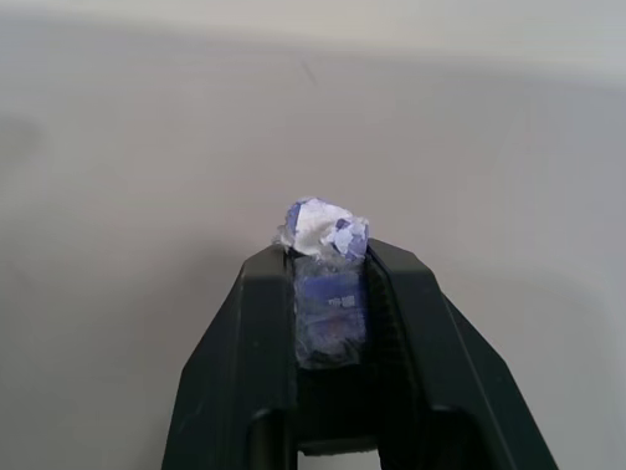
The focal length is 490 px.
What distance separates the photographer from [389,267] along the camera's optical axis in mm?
77

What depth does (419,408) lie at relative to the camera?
6.0cm

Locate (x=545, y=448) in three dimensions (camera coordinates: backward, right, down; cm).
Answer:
(-6.0, 2.8, 2.5)

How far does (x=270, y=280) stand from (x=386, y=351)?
0.066ft

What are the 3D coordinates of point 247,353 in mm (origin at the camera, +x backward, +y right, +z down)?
(-62, -8, 15)

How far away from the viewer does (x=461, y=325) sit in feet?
0.227

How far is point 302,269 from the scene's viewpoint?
0.273ft

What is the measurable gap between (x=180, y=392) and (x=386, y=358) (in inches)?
1.11

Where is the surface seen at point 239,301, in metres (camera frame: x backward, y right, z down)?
(-0.071, -0.011, 0.010)

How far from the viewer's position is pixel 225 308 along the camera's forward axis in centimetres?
7.2

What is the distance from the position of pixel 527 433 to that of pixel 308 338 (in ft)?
0.103

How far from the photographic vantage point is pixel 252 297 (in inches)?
2.78

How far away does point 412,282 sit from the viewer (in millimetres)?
73

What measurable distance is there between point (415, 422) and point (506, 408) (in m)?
0.011

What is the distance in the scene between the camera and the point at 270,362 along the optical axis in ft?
0.199

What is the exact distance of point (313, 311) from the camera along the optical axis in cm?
7.7
